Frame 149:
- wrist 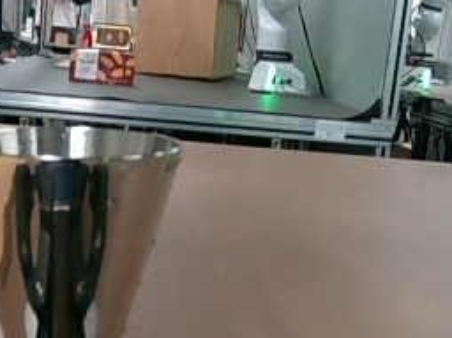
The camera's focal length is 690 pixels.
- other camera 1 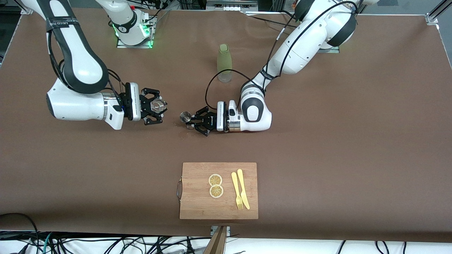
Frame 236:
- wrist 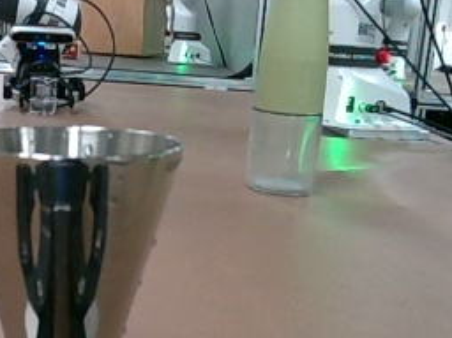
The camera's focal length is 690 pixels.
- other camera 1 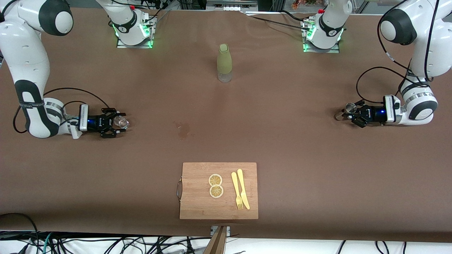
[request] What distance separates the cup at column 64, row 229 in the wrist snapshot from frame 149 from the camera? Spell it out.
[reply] eleven centimetres
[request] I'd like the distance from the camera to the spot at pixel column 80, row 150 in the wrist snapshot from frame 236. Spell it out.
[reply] fifteen centimetres
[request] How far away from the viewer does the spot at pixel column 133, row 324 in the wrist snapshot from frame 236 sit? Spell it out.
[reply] thirty-seven centimetres
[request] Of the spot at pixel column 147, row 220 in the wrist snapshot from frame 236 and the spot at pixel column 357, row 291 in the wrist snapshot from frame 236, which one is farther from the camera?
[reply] the spot at pixel column 357, row 291 in the wrist snapshot from frame 236
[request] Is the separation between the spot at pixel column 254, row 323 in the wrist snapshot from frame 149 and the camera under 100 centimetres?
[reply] yes
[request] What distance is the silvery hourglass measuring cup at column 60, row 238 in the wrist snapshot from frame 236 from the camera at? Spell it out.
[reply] eleven centimetres
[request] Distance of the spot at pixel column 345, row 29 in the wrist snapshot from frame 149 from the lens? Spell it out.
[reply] two hundred thirty centimetres
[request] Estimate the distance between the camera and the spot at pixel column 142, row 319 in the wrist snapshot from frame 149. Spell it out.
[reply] forty-five centimetres
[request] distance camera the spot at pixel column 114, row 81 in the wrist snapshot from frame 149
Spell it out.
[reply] two hundred twenty-six centimetres
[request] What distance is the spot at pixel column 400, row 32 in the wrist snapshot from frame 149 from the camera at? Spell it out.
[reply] one hundred eighty-seven centimetres
